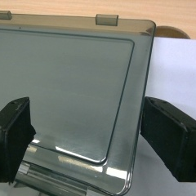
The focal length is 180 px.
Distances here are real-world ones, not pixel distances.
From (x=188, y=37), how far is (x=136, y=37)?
6.4 cm

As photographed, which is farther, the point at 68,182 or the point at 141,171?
the point at 141,171

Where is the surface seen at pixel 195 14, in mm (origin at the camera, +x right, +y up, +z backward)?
(101, 88, -202)

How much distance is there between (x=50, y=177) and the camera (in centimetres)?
8.2

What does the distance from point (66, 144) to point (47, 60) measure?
0.270 feet

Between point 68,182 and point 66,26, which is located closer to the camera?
point 68,182

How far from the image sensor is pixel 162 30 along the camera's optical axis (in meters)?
0.20

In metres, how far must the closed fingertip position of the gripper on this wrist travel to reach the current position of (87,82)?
0.03

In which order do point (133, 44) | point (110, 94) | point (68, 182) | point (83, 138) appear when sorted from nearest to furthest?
point (68, 182), point (83, 138), point (110, 94), point (133, 44)

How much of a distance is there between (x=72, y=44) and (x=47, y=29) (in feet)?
0.11

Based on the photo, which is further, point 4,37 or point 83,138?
point 4,37

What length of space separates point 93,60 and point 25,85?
6.0cm

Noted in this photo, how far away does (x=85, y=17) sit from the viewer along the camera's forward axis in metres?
0.17

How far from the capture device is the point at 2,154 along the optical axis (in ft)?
0.19

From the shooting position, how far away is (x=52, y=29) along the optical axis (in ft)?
0.57

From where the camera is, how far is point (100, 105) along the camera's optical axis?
126mm

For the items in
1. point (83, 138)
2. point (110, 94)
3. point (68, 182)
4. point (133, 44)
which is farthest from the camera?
point (133, 44)

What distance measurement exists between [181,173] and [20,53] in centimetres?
15.5

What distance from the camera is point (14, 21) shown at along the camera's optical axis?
18.3 centimetres

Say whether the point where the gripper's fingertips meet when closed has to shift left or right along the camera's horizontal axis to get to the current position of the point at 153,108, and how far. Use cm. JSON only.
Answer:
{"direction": "right", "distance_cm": 3.4}

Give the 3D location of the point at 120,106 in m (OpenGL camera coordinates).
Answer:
(0.015, -0.006, -0.124)

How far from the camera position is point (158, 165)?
0.12 metres

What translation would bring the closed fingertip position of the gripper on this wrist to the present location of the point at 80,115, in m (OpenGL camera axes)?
(-0.004, -0.006, -0.010)

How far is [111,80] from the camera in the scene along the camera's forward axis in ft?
0.46

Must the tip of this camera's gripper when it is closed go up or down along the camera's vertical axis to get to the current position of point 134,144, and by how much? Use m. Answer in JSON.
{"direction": "down", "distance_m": 0.018}

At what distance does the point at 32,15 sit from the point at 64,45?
0.06 metres

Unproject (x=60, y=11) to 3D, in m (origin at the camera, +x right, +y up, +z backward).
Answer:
(-0.048, 0.110, -0.221)
